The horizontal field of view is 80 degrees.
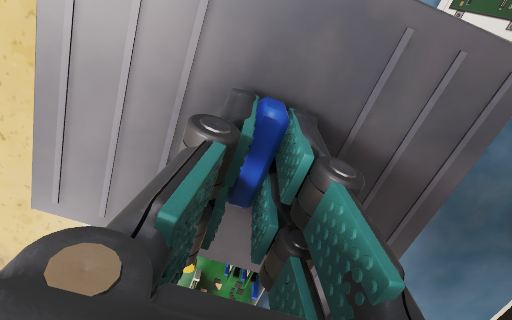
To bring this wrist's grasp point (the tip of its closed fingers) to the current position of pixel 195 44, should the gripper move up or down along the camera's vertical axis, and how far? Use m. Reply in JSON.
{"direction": "up", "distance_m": 0.051}

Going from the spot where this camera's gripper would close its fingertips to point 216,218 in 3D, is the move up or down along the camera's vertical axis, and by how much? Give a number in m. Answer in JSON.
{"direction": "down", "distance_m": 0.017}

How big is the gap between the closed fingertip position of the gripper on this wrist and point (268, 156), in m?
0.008

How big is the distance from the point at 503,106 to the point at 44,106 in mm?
207

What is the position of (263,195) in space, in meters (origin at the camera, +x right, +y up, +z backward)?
(0.003, -0.015, -0.131)

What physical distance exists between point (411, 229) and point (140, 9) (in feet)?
0.558

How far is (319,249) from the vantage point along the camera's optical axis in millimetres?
82

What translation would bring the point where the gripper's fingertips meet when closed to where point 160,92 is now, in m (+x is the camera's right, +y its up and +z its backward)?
(-0.042, 0.033, -0.007)

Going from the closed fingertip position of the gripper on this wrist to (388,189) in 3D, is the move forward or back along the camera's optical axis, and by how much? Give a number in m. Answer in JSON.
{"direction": "forward", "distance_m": 0.027}

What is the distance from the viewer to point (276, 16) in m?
0.121

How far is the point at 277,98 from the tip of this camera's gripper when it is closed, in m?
0.033

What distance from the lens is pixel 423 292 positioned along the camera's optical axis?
0.448 m

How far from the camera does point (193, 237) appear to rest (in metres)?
0.091

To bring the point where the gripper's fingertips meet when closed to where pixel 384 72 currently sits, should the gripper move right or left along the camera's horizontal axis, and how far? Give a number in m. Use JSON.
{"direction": "right", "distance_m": 0.055}

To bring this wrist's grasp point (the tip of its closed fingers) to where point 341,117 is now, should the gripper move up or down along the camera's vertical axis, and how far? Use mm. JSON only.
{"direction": "up", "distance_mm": 23}

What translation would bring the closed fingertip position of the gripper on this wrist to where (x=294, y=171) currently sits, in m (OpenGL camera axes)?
(0.013, -0.001, 0.030)

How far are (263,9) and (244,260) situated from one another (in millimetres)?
134

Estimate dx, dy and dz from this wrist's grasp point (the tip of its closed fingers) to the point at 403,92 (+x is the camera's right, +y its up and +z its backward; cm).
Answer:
(6.5, 3.3, -0.4)

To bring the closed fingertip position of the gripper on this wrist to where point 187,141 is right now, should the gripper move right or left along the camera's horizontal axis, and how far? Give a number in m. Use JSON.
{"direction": "left", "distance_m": 0.018}

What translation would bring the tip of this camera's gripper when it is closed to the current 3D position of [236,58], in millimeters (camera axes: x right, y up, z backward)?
(-7, 46, 1)
